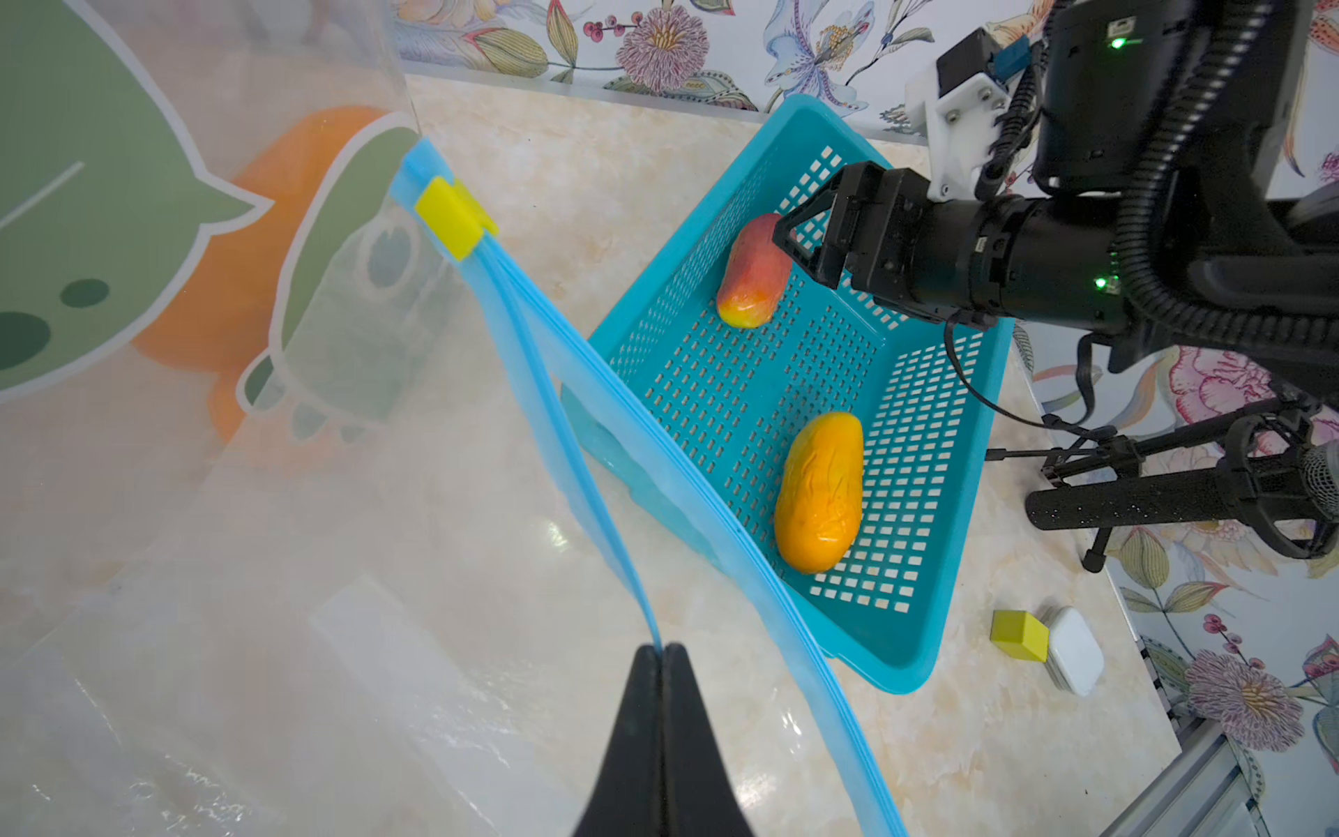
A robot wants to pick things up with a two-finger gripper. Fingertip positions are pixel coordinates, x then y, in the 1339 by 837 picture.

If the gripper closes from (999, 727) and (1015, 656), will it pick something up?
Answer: No

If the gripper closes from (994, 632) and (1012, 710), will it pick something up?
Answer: No

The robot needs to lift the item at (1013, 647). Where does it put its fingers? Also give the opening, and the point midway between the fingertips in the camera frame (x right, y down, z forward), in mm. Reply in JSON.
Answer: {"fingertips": [[983, 614], [1034, 668]], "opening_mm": 70, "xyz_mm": [318, 201, 430]}

